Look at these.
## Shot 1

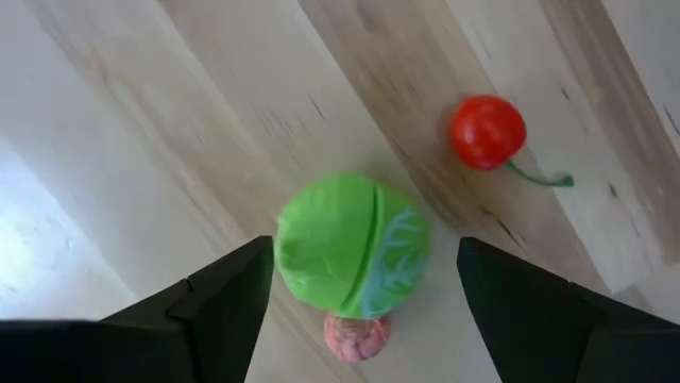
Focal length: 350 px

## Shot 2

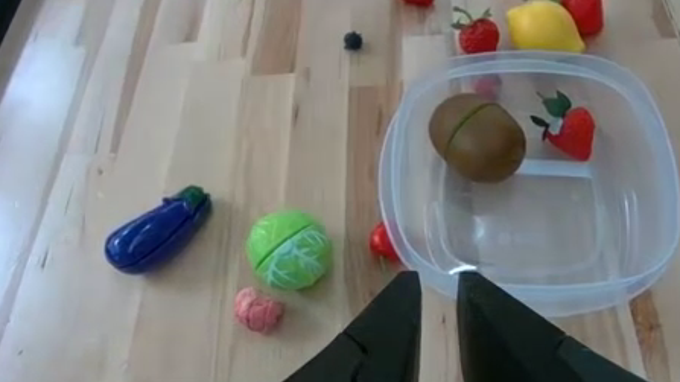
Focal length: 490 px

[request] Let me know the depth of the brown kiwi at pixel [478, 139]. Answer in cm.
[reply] The camera is 31.4 cm from the brown kiwi at pixel [478, 139].
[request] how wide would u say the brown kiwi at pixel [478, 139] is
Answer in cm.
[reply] 6.8 cm wide.
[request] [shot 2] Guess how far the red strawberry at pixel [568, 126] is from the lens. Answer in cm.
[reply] It's roughly 32.8 cm from the lens.
